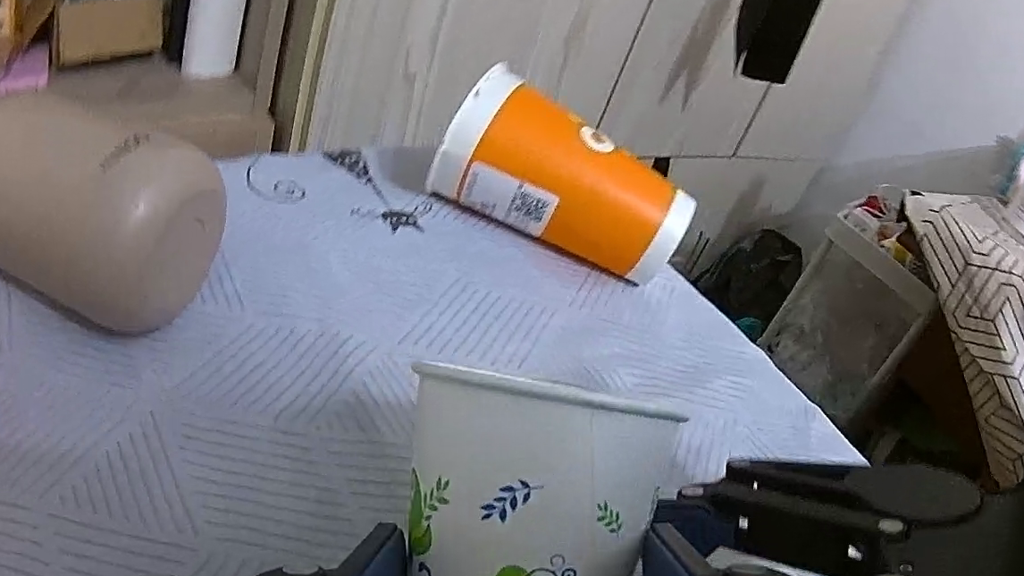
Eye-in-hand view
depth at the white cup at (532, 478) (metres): 0.130
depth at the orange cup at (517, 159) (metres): 0.335
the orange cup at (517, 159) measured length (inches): 5.4
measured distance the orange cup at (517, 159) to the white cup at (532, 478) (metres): 0.246
